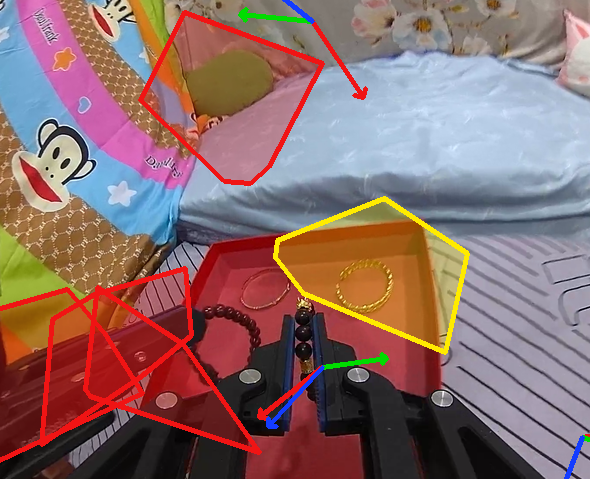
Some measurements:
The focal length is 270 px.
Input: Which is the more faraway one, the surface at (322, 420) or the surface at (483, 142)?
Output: It would be the surface at (483, 142).
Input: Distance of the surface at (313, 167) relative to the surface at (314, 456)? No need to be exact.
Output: They're about 36 cm apart.
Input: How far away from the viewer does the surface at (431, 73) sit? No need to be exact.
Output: It's 64 cm away.
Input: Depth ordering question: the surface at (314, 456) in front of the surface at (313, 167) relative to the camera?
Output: Yes.
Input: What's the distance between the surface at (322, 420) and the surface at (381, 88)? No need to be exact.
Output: ~75 cm
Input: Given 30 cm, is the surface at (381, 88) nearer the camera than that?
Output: No.
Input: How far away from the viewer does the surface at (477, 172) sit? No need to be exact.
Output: It's roughly 28 cm from the lens.
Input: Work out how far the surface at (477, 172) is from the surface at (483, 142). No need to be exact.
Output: Around 9 cm.
